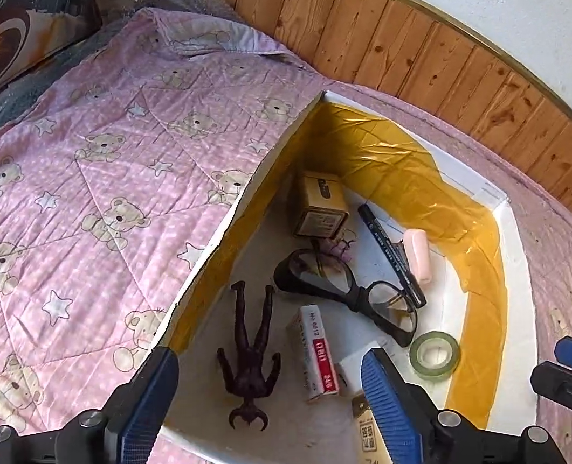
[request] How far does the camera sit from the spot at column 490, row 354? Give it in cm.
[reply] around 22 cm
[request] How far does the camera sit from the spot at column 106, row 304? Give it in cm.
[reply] around 24 cm
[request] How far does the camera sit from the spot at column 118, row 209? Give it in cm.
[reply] around 30 cm
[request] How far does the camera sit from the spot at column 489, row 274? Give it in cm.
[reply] around 28 cm
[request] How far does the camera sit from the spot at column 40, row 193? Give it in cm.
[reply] around 28 cm
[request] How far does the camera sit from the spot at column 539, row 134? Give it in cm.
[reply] around 55 cm
